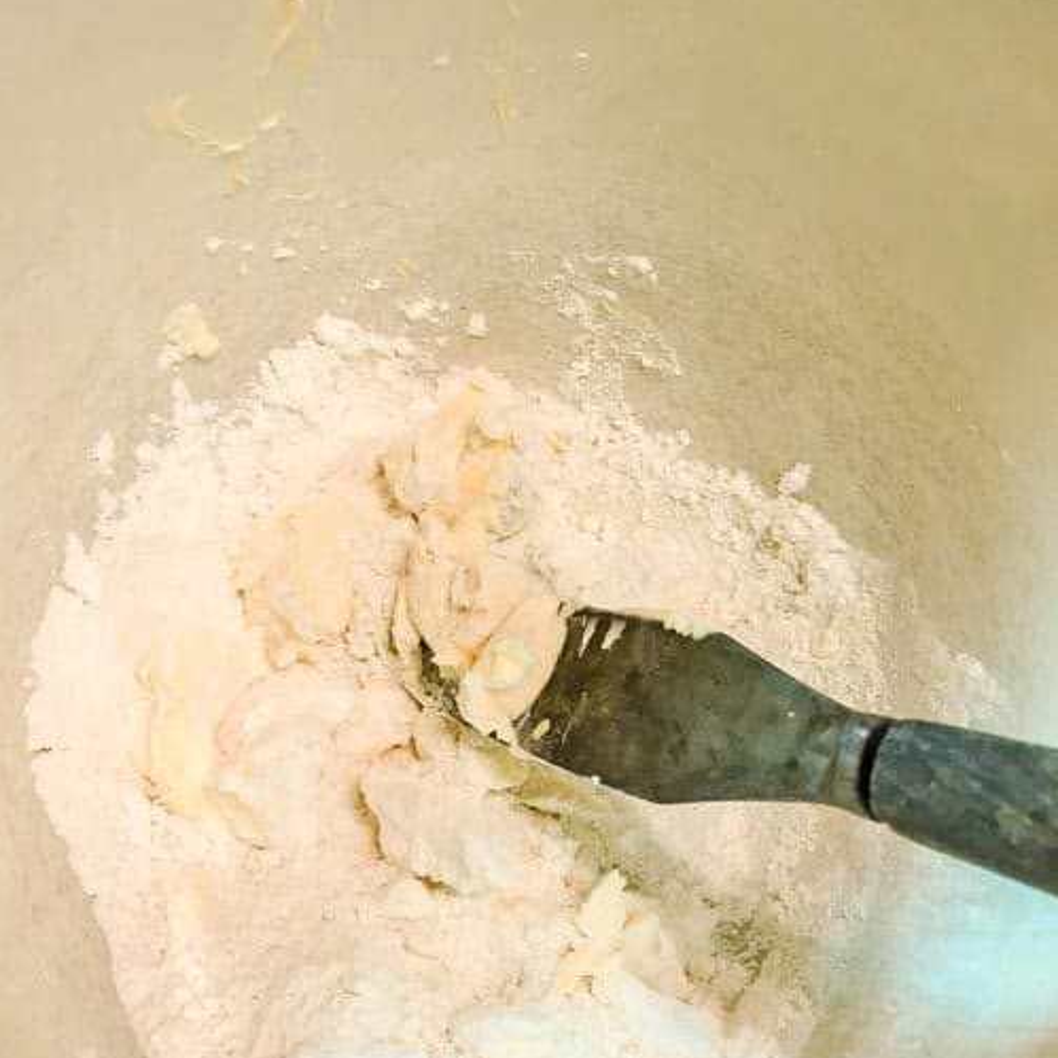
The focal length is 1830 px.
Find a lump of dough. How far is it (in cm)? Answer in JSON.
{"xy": [461, 832], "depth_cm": 29.6}
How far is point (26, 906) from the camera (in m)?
0.275
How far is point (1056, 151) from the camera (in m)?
0.259
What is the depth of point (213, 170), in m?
0.285
